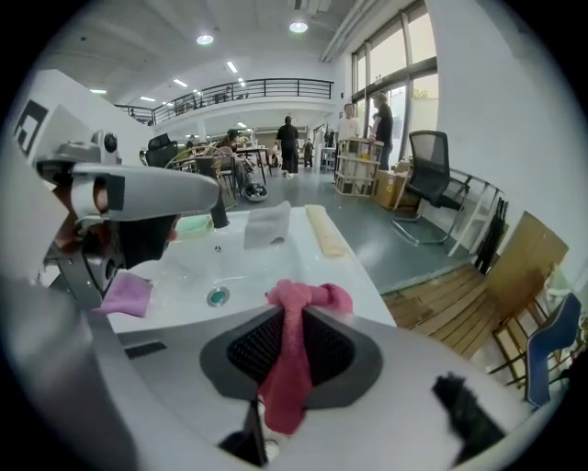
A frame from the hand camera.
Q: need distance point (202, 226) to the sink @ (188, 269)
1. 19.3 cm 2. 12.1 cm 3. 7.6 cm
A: 2
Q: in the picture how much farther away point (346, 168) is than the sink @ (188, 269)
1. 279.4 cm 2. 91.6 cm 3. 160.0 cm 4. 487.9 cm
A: 3
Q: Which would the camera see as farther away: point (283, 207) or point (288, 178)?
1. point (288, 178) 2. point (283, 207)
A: 1
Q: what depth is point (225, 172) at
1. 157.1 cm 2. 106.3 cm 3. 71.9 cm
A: 1
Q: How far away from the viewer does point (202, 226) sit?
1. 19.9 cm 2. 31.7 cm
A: 2
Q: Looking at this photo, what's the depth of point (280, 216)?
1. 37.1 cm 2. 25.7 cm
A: 1
